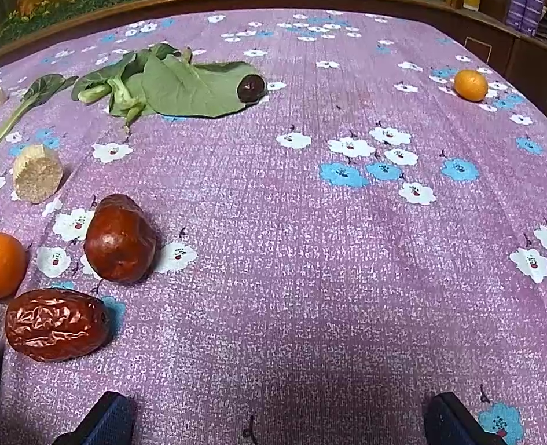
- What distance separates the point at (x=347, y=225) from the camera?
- 16.2 cm
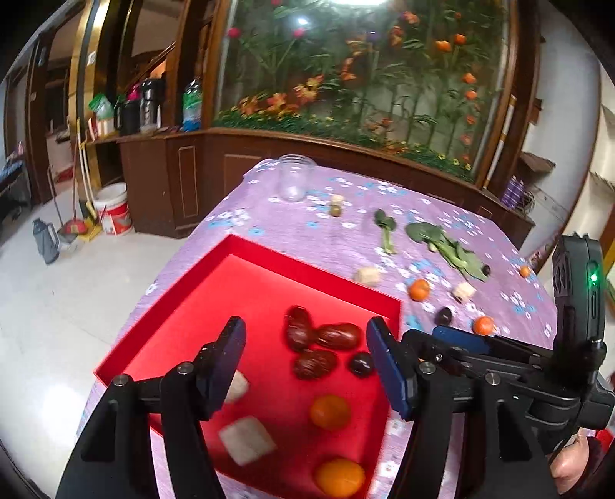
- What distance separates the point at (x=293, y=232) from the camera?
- 39.9 cm
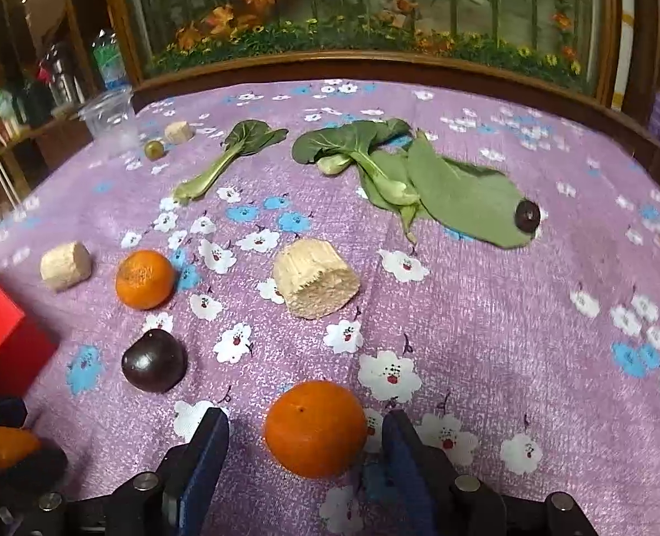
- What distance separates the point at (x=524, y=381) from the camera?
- 13.0 cm
